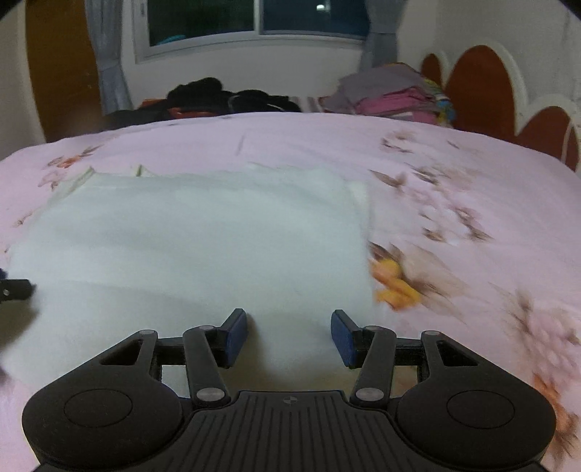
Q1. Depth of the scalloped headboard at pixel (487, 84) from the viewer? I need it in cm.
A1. 84.8 centimetres

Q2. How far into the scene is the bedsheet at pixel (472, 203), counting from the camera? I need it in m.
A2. 0.283 metres

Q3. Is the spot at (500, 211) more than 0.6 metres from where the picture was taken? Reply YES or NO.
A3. NO

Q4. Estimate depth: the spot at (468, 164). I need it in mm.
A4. 360 millimetres

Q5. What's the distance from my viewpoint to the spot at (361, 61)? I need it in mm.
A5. 1499 millimetres

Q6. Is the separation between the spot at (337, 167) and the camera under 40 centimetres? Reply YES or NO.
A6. YES

